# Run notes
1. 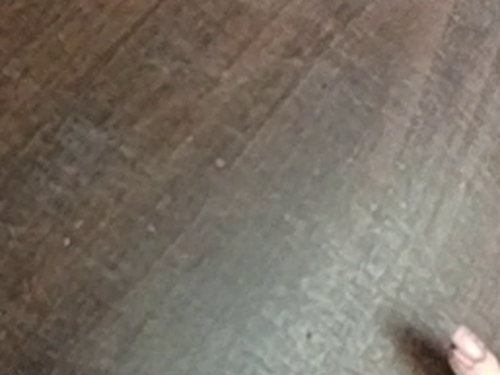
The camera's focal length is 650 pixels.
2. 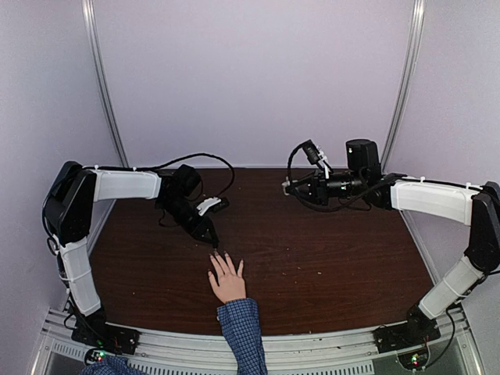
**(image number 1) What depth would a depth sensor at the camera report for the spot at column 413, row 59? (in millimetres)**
~178 millimetres

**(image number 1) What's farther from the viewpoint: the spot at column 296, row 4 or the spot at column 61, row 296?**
The spot at column 296, row 4

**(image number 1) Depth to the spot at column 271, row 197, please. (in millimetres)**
~153 millimetres

